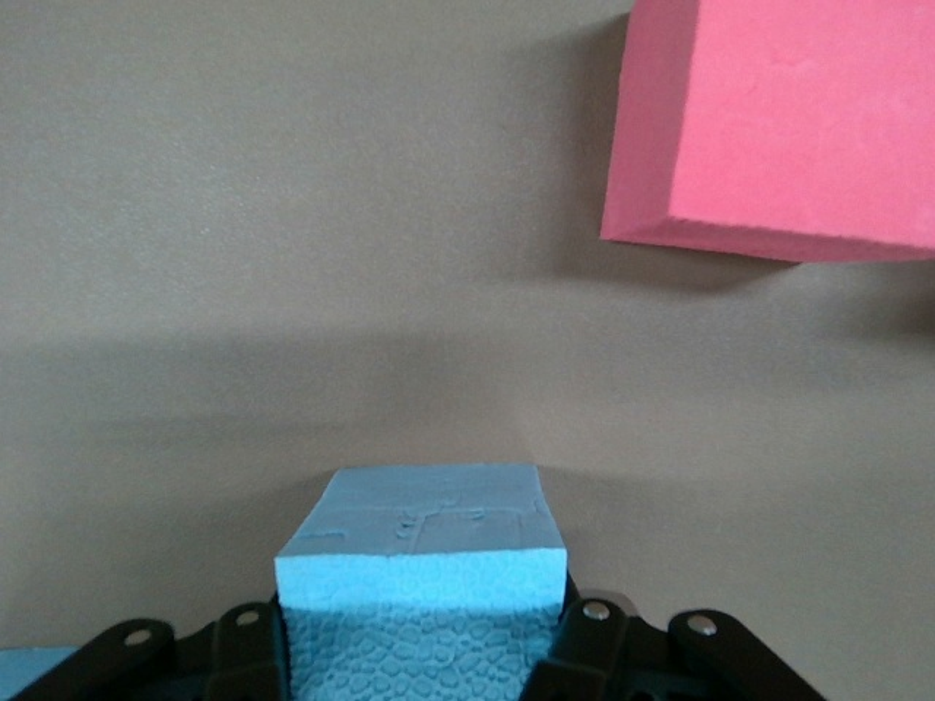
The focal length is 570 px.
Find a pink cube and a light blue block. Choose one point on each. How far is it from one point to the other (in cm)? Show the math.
Pink cube: pixel (775, 138), depth ≈ 9.7 cm
Light blue block: pixel (420, 577), depth ≈ 10.9 cm
Gap in the image plane ≈ 10.2 cm
Depth gap = 10.9 - 9.7 = 1.2 cm
Distance = √(gap in the image plane² + depth gap²) = √(10.2² + 1.2²) = 10.3 cm
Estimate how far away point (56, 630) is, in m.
0.181
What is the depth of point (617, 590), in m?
0.175
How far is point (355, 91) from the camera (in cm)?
15.4
